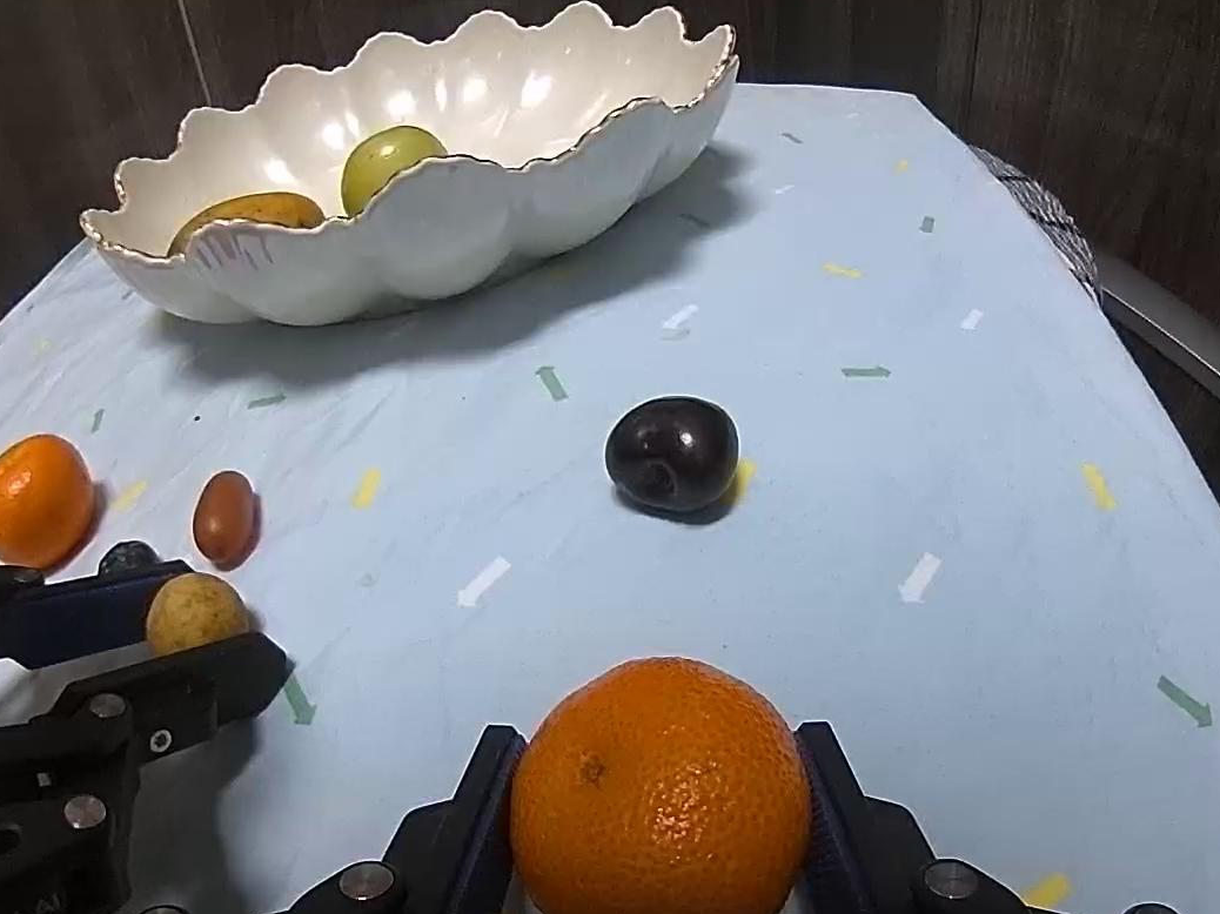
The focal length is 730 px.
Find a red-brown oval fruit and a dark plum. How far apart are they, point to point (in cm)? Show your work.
Red-brown oval fruit: at (226, 517), depth ~ 16.5 cm
Dark plum: at (672, 456), depth ~ 15.3 cm
Difference in the image plane ~ 11.5 cm
Depth difference = 16.5 - 15.3 = 1.2 cm
Distance = sqrt(difference in the image plane**2 + depth difference**2) = sqrt(11.5**2 + 1.2**2) = 11.6 cm
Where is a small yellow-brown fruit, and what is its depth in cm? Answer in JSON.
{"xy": [196, 613], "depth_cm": 13.5}
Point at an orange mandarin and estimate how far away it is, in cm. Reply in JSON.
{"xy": [663, 806], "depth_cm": 8.6}
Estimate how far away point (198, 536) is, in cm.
16.4
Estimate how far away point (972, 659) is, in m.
0.135
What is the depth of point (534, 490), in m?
0.176
